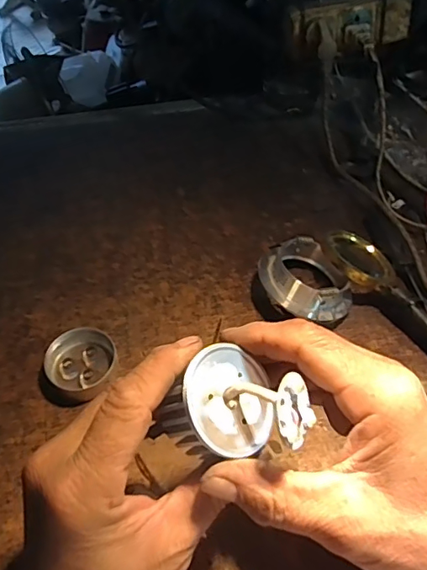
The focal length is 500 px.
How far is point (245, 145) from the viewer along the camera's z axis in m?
0.58

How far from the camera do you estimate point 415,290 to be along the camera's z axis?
44.3 cm

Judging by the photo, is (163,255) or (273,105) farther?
(273,105)

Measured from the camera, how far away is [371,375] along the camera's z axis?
0.23 meters

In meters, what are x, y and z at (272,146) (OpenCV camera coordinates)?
(0.070, -0.166, 0.584)

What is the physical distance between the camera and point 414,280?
448 millimetres

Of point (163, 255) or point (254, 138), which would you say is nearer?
point (163, 255)

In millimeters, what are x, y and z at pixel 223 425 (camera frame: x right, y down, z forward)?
(4, 62, 236)

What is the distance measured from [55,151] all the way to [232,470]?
47.8cm

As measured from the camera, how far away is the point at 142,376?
22.9cm

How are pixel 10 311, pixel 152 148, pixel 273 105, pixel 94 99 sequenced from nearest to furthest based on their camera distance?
pixel 10 311 < pixel 152 148 < pixel 273 105 < pixel 94 99

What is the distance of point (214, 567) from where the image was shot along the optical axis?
12.59 inches

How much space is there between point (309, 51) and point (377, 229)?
0.21m

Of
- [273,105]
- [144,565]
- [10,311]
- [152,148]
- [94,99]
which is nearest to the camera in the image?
[144,565]

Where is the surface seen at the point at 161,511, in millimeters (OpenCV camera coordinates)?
(-24, 100, 235)

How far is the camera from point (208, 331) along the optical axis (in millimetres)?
423

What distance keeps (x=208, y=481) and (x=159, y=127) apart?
0.49 m

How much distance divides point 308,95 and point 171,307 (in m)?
0.36

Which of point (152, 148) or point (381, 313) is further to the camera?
point (152, 148)

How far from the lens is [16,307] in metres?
0.43

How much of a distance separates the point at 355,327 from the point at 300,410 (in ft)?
0.71

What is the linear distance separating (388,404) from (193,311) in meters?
0.23

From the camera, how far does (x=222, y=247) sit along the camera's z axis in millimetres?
480
